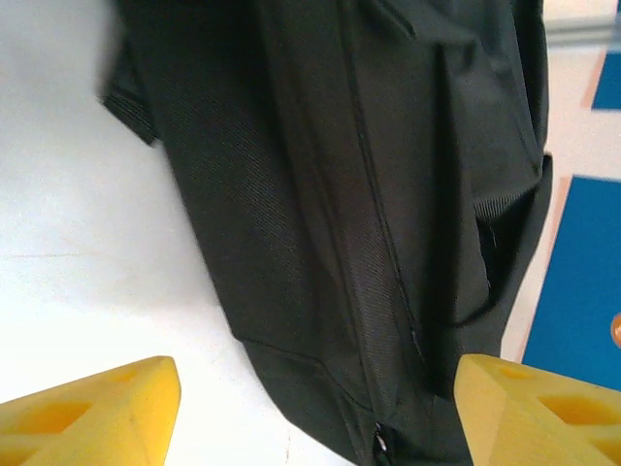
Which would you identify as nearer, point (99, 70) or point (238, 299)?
point (99, 70)

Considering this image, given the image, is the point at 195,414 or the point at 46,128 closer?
the point at 46,128

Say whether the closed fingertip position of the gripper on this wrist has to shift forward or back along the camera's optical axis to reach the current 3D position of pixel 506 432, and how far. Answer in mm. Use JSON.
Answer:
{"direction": "back", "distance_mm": 22}

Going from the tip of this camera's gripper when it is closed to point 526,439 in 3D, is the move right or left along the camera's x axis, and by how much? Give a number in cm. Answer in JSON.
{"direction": "right", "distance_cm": 3.5}

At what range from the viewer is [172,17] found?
5.23 inches

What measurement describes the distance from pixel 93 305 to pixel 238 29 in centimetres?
13.0

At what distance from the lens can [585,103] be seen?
2.115ft

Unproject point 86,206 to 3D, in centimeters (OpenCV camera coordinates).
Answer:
(-9.3, -1.0, 15.6)

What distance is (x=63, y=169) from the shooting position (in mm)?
146

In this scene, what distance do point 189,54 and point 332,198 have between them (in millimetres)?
73

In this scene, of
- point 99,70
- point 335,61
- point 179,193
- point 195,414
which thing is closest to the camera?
point 335,61

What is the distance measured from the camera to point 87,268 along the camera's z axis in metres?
0.16

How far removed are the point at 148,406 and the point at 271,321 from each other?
108 millimetres

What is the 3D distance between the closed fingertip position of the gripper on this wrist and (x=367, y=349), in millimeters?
62

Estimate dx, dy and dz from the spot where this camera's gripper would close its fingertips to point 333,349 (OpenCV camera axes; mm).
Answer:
(8, 17, 74)

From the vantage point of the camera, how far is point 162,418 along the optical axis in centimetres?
8.6

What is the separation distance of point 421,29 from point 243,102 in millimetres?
69

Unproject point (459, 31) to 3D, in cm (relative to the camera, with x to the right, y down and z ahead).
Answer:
(5.9, -7.9, 15.1)

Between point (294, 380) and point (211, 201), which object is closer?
point (211, 201)

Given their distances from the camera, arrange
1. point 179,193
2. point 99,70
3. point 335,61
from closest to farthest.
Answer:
point 335,61, point 99,70, point 179,193

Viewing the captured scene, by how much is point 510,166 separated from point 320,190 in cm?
10.8

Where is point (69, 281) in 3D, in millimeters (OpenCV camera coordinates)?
(-101, 21, 158)

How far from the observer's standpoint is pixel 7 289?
0.14 meters

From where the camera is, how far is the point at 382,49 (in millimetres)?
127

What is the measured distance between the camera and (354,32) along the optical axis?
0.12 meters

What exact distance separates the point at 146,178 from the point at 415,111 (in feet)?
0.39

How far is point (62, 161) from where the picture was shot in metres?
0.15
